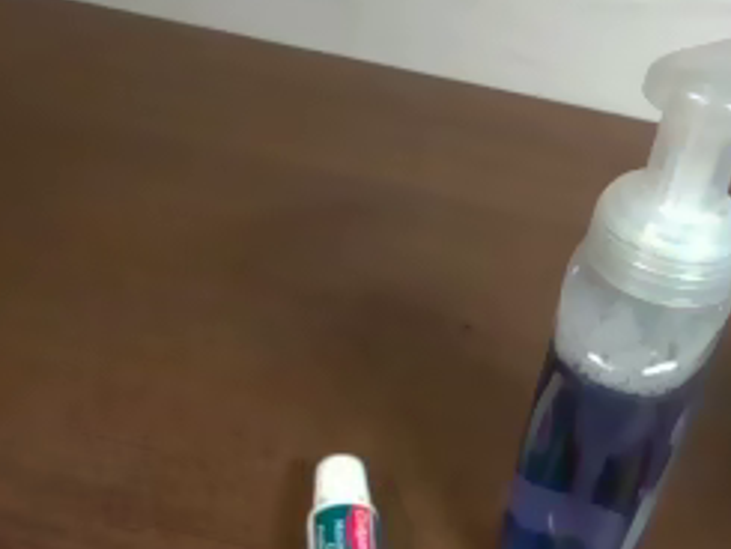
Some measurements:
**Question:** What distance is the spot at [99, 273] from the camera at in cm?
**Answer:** 42.3 centimetres

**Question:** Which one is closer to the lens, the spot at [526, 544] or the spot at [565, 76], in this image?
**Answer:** The spot at [526, 544]

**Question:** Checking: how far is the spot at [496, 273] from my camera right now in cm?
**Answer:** 45.3 centimetres

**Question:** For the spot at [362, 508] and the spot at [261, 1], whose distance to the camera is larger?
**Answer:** The spot at [261, 1]

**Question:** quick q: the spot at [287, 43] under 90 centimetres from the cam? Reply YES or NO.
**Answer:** YES

